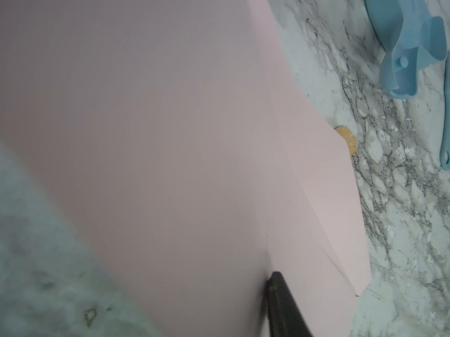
> To get the blue dustpan straight ahead of the gripper, up or down in its camera view? Answer in JSON.
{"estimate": "up"}
> I'm aiming for the blue dustpan: left or right from here? Answer in JSON.
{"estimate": "right"}
> remaining gripper advance to the blue dustpan in centimetres? Answer in JSON.
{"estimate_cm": 17.0}
